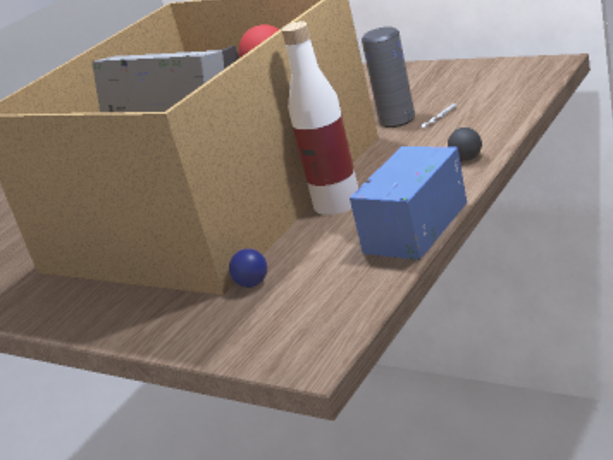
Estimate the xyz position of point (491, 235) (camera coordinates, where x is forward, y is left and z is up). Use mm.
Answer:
(1768, -339, -9)

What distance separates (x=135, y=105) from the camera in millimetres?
1130

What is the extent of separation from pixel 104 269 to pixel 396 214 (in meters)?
0.369

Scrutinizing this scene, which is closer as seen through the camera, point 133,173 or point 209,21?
point 133,173

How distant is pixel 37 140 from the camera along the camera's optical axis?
1.083 meters

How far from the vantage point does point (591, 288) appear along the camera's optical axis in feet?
5.642

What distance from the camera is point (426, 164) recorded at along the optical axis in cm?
106.4

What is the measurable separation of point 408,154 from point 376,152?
207 mm

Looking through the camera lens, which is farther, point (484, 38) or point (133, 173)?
point (484, 38)

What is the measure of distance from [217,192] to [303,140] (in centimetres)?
14.6

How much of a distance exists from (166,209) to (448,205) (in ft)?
1.030

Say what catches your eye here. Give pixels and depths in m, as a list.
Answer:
- box (408,202): 0.999 m
- can (388,76): 1.325 m
- bottle (317,126): 1.117 m
- ball (248,267): 1.036 m

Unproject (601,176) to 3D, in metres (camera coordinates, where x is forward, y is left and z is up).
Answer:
(1.596, -0.487, 0.089)

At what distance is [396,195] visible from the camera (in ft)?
3.329

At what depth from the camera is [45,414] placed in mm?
2218

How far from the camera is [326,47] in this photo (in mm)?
1215

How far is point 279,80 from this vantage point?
113.1 centimetres
